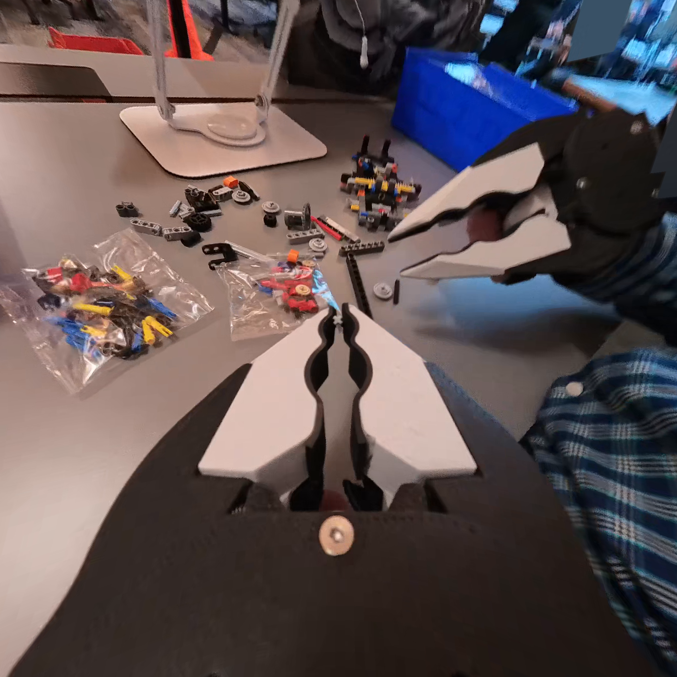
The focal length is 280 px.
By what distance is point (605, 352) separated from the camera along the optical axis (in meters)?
0.297

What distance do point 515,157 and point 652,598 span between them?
0.224m

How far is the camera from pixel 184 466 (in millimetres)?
64

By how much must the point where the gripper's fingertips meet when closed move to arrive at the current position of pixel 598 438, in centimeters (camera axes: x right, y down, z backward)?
(15.8, 7.6, -2.1)

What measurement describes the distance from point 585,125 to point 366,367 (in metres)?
0.207

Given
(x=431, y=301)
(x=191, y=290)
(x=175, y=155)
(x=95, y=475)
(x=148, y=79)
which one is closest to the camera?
(x=95, y=475)

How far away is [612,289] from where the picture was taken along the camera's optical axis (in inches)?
9.79

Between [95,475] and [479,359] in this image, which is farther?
[479,359]

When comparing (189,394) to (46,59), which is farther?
(46,59)

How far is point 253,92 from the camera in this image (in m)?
0.481

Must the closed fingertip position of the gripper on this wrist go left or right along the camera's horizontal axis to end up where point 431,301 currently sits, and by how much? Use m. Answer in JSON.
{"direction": "right", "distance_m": 0.093}

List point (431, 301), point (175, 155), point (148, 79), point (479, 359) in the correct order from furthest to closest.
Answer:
point (148, 79) → point (175, 155) → point (431, 301) → point (479, 359)

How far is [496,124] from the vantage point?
402mm

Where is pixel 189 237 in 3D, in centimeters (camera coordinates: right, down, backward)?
(-13.3, -9.0, -25.3)

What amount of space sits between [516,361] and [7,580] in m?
0.350

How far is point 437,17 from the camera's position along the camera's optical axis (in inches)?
20.95

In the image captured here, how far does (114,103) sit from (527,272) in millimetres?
516

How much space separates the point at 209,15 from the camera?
3362 millimetres

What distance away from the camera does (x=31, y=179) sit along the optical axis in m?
0.260

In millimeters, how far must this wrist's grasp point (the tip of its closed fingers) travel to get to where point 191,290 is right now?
135

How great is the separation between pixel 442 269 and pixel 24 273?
29.7 cm

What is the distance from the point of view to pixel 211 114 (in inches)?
15.26

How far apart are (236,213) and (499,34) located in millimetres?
2463

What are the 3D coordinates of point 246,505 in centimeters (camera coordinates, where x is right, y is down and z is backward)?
(-1.9, 3.4, -5.8)

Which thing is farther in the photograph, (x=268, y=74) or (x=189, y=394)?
(x=268, y=74)

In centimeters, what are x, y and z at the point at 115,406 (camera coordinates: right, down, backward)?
(-13.5, 4.1, -17.2)

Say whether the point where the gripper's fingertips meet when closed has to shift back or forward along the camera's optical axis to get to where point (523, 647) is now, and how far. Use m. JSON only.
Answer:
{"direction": "back", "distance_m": 0.114}
